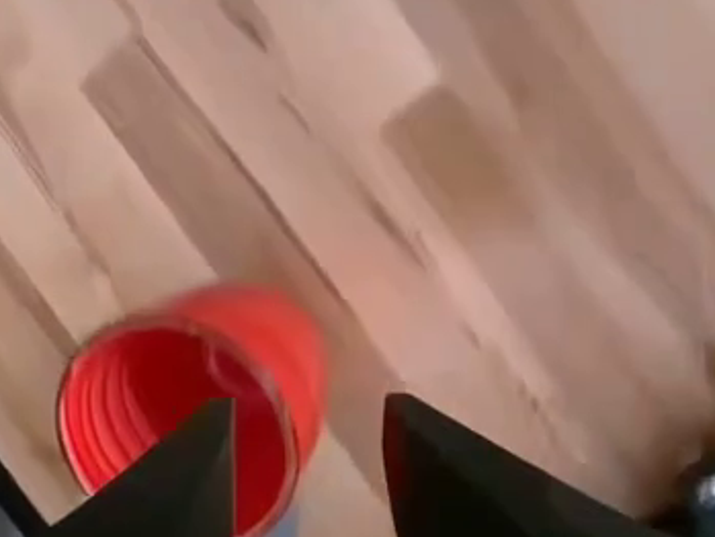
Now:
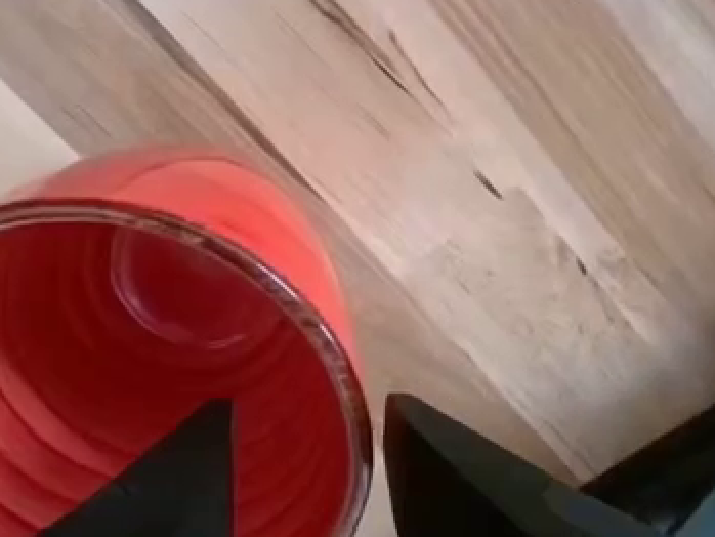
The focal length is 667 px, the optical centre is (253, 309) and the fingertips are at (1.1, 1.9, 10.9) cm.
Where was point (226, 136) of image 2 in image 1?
[305, 278]
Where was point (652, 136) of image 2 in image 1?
[586, 323]
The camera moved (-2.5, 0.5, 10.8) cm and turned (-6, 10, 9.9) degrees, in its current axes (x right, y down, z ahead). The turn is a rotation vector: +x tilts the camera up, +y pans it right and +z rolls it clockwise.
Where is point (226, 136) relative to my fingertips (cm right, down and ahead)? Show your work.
Same point in image 1: (305, 278)
Lens distortion: small
Corrected for the turn = (305, 278) rotated by (6, -10, -9.9) degrees = (176, 209)
Disparity in y = 209 − 136 = 73 px
Pixels from centre = 209 − 309 = -100 px
Depth = (focal length × move down − pixels from centre × move ahead) / disparity = (667 × 0.5 − (-100) × 10.8) / 73 = (333.5 − (-1080)) / 73 = 1413.5 / 73 = 19.4 cm
Right of the camera = (x − centre x) × depth / focal length = (226 − 253) × 19.4 / 667 = -0.8 cm
Down from the camera = (y − centre y) × depth / focal length = (136 − 309) × 19.4 / 667 = -5.0 cm
Offset = (right, down, depth) − fingertips = (-0.8, -5.0, 19.4) − (1.1, 1.9, 10.9) = (-1.9, -6.9, 8.5) cm
Between the fingers? no
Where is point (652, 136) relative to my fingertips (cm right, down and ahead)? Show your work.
Same point in image 1: (586, 323)
Lens distortion: small
Corrected for the turn = (586, 323) rotated by (6, -10, -9.9) degrees = (445, 210)
Disparity in x = 445 − 652 = -207 px
Pixels from centre = 445 − 253 = 192 px
Depth = (focal length × move right − pixels from centre × move ahead) / disparity = (667 × (-2.5) − 192 × 10.8) / (-207) = (-1667.5 − 2073.6) / (-207) = -3741.1 / (-207) = 18.1 cm
Right of the camera = (x − centre x) × depth / focal length = (652 − 253) × 18.1 / 667 = 10.8 cm
Down from the camera = (y − centre y) × depth / focal length = (136 − 309) × 18.1 / 667 = -4.7 cm
Offset = (right, down, depth) − fingertips = (10.8, -4.7, 18.1) − (1.1, 1.9, 10.9) = (9.7, -6.6, 7.2) cm
Between the fingers? no
